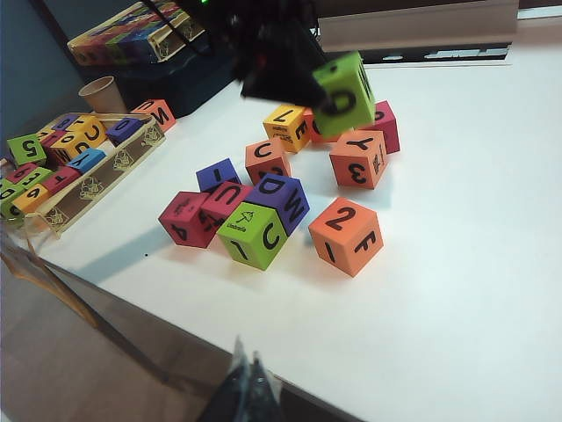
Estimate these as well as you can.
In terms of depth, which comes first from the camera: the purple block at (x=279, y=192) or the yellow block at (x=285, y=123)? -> purple block
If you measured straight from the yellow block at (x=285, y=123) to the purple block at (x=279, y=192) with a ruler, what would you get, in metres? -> 0.151
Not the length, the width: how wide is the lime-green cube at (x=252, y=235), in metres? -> 0.068
